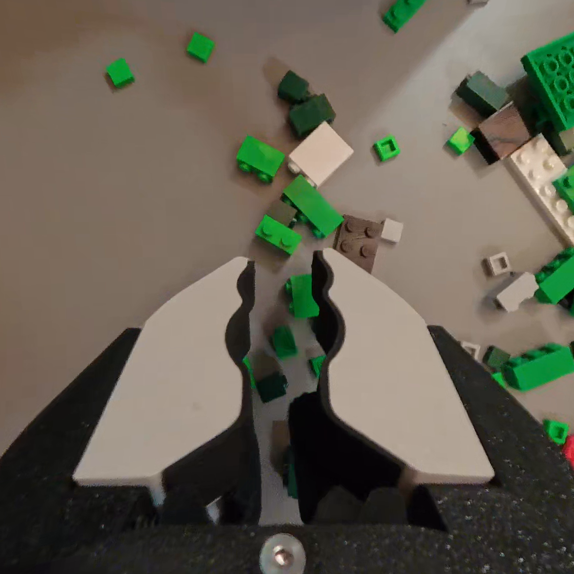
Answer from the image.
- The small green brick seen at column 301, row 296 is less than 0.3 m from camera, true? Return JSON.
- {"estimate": true}
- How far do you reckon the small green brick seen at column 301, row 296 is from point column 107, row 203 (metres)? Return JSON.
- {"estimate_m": 0.083}
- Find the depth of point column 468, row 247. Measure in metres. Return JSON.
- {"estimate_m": 0.159}
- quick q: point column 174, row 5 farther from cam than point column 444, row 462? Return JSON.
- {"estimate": true}
